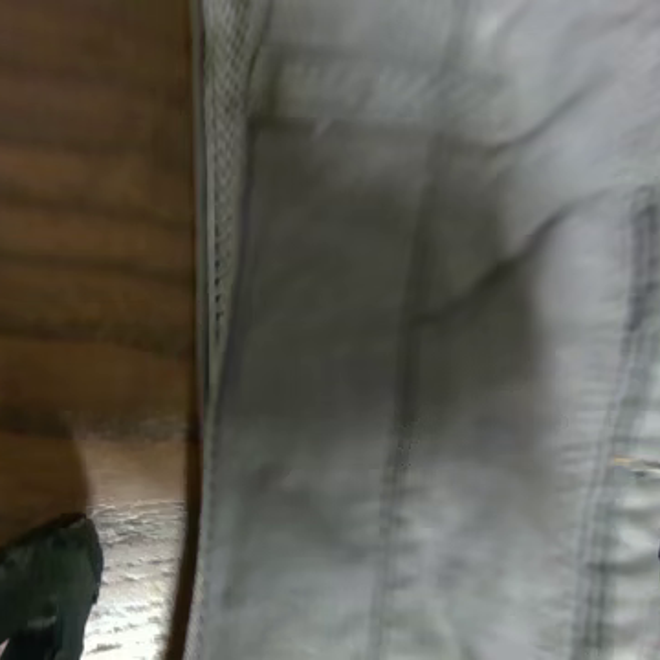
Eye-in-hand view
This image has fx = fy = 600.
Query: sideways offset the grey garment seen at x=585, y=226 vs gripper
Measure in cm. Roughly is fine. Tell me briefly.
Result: Roughly 6 cm right for the grey garment.
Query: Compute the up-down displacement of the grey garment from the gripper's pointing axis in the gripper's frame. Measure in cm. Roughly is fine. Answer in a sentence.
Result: Go 3 cm up.
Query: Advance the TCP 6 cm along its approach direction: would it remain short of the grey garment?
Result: Yep
